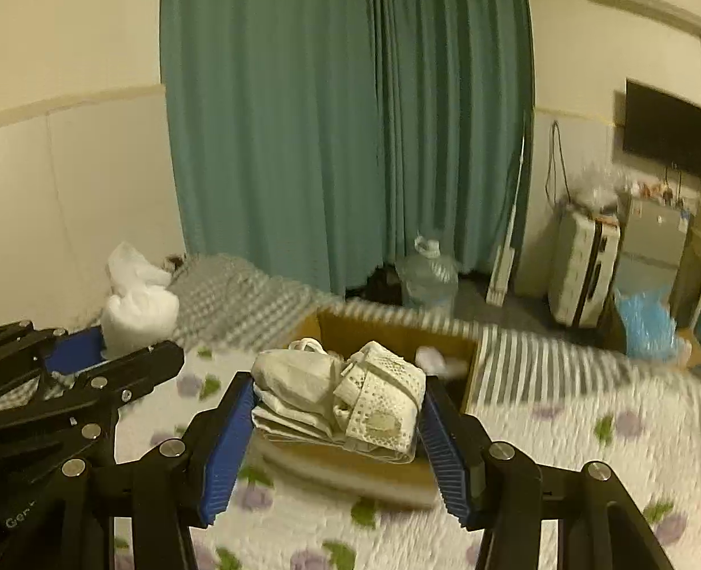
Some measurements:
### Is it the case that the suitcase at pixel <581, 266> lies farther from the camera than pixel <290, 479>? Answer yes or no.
Yes

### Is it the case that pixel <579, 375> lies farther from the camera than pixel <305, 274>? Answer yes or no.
No

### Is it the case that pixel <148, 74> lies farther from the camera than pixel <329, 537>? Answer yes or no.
Yes

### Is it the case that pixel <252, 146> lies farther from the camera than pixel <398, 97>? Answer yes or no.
No

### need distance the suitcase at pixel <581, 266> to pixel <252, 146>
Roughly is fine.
About 157 cm

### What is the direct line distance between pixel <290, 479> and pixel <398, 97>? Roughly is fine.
About 213 cm

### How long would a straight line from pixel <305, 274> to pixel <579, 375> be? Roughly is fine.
About 130 cm

